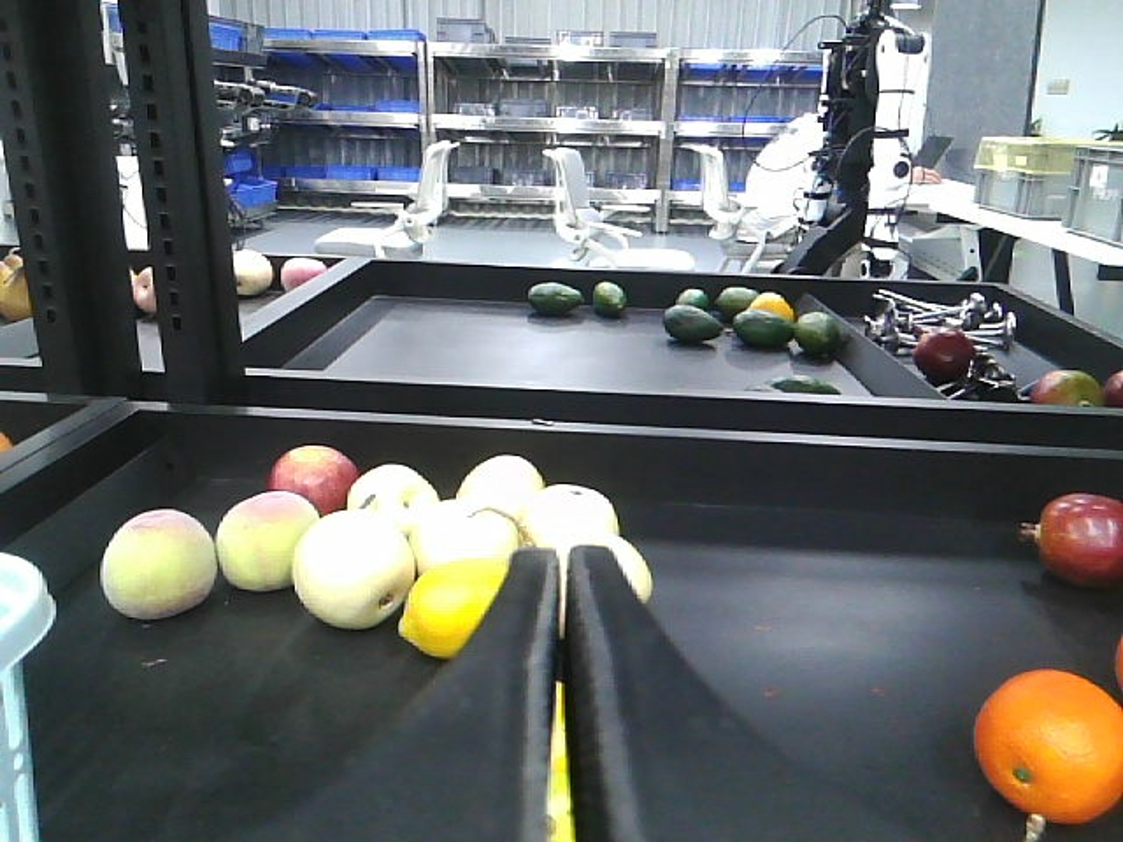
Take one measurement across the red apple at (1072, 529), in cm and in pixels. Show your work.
True size ≈ 7.2 cm
Edges: (1072, 493), (1072, 581)
Size in the image = 581 − 493 = 88 px
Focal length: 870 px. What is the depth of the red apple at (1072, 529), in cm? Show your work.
Depth = focal length × true size ÷ size in the image = 870 × 7.2 ÷ 88 = 71.2 cm
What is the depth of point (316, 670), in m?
0.587
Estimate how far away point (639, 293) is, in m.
1.615
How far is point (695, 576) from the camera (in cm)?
71.7
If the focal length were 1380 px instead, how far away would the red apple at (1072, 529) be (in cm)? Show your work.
Depth = focal length × true size ÷ size in the image = 1380 × 7.2 ÷ 88 = 112.9 cm
